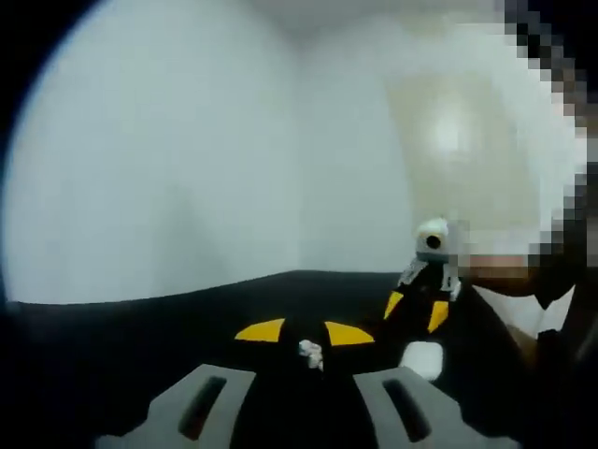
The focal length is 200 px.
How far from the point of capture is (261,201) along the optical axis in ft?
2.34

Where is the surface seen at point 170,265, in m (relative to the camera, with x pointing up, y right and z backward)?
(-0.093, -0.357, -0.432)

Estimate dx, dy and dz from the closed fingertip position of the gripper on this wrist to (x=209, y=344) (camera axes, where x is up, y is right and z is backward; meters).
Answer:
(-0.100, -0.122, -0.082)

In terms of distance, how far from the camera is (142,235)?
0.37 meters

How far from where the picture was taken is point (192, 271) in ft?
1.59

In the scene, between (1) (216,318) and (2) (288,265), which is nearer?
(1) (216,318)

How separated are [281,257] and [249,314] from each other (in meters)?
0.48

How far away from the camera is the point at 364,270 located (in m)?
0.76

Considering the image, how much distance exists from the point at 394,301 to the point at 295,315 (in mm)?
172

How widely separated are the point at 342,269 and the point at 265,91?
0.86 meters

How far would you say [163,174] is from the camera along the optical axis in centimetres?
41.4

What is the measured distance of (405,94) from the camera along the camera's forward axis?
2.118 feet

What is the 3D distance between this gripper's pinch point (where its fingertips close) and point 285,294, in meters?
0.37

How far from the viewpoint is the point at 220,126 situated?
1.818ft

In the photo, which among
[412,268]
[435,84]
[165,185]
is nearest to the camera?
[412,268]

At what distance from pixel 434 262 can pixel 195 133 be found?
68.1 cm

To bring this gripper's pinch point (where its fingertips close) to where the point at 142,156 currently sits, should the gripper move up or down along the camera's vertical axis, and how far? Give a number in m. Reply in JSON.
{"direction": "up", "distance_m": 0.239}

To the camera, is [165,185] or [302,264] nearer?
[165,185]

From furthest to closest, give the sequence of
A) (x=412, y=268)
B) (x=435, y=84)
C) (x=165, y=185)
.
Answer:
(x=435, y=84) > (x=165, y=185) > (x=412, y=268)

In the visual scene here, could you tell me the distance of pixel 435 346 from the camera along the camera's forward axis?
14.3 centimetres

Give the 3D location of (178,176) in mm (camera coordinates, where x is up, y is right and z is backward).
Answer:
(149, -349, -453)

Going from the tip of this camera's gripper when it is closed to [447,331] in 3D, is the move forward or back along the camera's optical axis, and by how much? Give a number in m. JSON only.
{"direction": "forward", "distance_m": 0.066}

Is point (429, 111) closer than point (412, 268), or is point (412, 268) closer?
point (412, 268)

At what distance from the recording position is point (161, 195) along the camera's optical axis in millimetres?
412

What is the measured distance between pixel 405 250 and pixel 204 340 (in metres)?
0.70

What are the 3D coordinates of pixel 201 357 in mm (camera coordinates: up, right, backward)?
(-148, -120, -171)

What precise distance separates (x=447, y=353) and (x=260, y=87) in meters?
0.99
